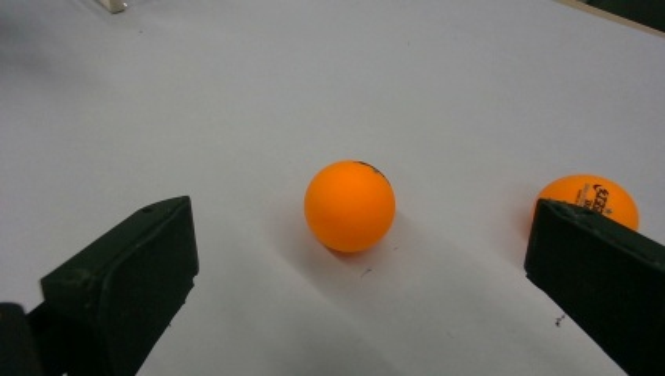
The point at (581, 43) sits 31.1 cm from the camera.
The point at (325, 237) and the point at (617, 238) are 9.7 cm apart.
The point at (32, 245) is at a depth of 15.1 cm.
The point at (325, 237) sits 14.3 cm from the camera.
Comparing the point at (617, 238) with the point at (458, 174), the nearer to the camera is the point at (617, 238).
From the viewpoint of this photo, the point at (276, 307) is 14.4 cm away.
